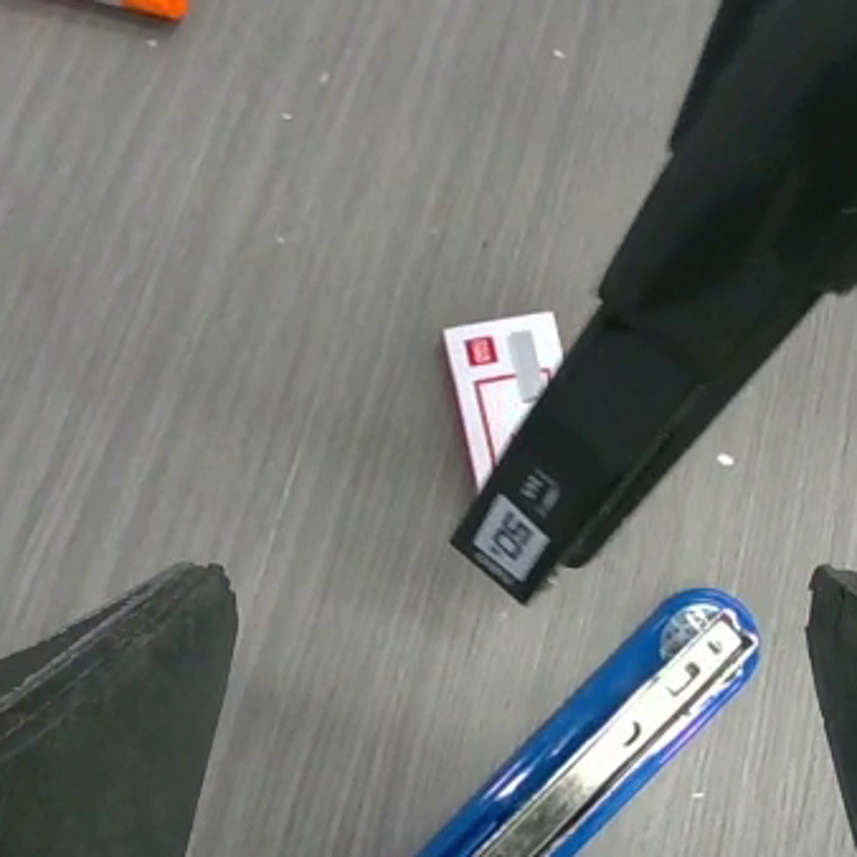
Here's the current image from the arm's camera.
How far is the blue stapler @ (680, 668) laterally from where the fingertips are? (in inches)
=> 1.8 in right
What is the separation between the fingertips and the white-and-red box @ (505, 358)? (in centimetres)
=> 19.9 cm
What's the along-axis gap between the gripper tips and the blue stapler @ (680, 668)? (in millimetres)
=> 66 mm
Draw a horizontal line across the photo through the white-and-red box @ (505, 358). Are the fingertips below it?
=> yes
